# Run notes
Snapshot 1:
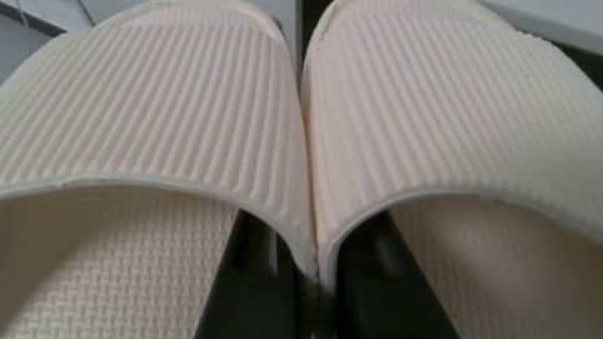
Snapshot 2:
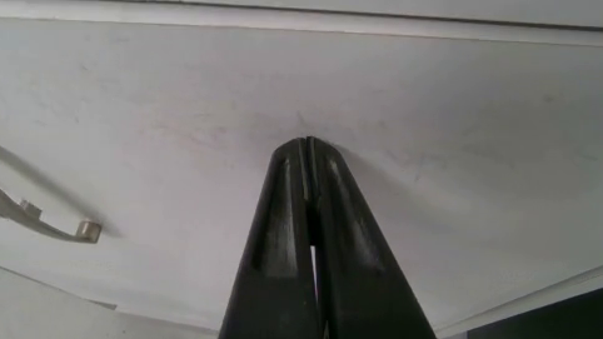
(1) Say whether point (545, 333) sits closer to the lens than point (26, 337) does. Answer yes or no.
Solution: yes
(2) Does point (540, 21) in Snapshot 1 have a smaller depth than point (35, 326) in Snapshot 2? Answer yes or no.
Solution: yes
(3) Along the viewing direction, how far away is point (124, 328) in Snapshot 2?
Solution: 94.4 cm
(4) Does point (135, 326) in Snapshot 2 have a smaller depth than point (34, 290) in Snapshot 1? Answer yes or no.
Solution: no
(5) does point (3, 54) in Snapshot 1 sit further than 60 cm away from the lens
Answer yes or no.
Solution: yes
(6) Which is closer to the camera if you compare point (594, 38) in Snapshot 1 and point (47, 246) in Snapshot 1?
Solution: point (47, 246) in Snapshot 1
